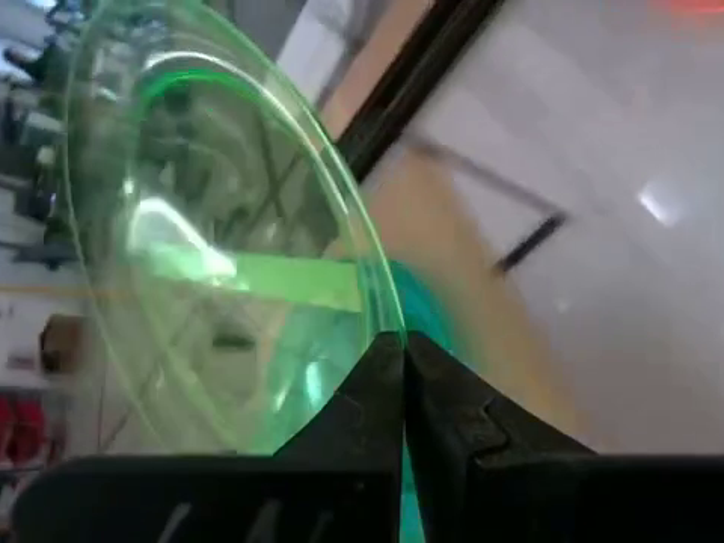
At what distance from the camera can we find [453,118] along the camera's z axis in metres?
0.435

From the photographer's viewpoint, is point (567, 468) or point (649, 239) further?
point (649, 239)

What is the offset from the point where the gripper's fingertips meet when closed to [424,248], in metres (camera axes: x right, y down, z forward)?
(0.045, -0.040, 0.321)

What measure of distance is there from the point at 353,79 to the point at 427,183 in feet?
0.646

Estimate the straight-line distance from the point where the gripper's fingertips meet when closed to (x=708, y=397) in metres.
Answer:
0.221

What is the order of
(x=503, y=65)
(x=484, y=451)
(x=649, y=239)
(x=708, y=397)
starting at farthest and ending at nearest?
(x=503, y=65), (x=649, y=239), (x=708, y=397), (x=484, y=451)

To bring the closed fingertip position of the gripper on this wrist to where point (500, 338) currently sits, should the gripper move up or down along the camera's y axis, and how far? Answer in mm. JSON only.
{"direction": "down", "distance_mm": 28}

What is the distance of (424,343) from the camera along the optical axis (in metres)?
0.097

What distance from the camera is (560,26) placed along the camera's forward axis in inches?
14.33

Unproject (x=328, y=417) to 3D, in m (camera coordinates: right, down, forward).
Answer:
(-0.005, 0.020, 0.067)

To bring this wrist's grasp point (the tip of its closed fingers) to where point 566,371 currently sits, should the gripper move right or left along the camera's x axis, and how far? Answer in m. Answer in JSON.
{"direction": "right", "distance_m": 0.120}

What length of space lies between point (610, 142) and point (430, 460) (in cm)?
30.1

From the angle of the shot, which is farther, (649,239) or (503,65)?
(503,65)

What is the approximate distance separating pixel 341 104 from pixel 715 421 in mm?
472

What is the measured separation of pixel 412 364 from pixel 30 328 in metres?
5.753

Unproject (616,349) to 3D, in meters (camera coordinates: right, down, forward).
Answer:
(0.150, 0.046, 0.287)

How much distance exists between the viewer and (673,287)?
0.270 meters

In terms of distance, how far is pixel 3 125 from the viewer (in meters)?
3.216

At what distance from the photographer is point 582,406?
29.6cm

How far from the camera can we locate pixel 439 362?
87 mm

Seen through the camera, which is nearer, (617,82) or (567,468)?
(567,468)

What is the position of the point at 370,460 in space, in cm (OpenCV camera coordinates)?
(0.1, 2.2, 5.6)

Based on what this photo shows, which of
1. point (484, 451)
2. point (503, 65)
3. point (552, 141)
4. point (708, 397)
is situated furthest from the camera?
point (503, 65)

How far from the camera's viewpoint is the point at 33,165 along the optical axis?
333.6 centimetres

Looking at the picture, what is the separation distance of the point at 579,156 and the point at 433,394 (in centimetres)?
30.5

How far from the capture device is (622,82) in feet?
1.039

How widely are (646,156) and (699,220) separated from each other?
53 mm
